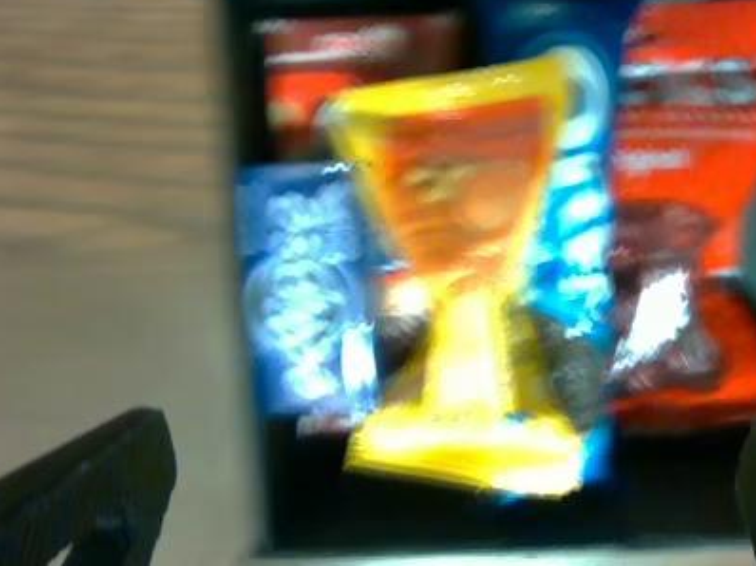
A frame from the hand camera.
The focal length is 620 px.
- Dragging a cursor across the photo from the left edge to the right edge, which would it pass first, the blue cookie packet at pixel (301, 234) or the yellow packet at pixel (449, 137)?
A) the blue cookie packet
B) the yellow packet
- A) the blue cookie packet
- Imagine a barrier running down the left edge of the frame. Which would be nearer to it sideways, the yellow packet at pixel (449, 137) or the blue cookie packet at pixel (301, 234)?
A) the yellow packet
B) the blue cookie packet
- B) the blue cookie packet
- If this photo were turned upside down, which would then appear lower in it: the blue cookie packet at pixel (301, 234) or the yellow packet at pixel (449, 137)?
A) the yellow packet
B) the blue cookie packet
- A) the yellow packet
